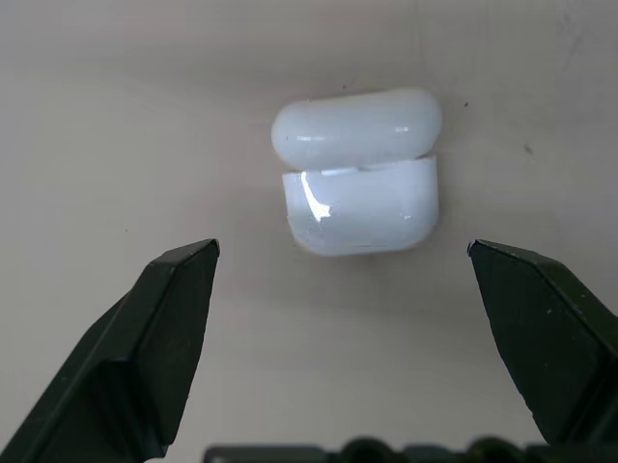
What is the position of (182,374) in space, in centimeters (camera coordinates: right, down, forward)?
(-2.5, 2.8, 7.4)

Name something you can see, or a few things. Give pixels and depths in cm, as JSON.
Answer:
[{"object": "white case", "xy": [356, 183], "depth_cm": 11.0}]

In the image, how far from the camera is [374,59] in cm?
11.9

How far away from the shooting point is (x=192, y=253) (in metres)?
0.083

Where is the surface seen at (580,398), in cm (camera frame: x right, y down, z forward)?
(4.6, 2.8, 6.4)

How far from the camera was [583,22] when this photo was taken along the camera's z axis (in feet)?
0.374

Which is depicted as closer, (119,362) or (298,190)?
(119,362)

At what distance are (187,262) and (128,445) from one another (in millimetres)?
34

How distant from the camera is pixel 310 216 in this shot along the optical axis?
114 millimetres

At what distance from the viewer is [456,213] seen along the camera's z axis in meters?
0.121

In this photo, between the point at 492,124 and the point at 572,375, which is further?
the point at 492,124

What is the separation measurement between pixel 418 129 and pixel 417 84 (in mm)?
24

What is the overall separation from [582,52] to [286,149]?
0.096m

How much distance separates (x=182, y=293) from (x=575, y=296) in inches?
2.92

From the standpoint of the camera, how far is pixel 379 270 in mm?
123

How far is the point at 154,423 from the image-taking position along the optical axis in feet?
0.218

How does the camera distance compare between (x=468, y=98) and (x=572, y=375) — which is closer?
(x=572, y=375)

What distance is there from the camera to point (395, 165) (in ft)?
0.356
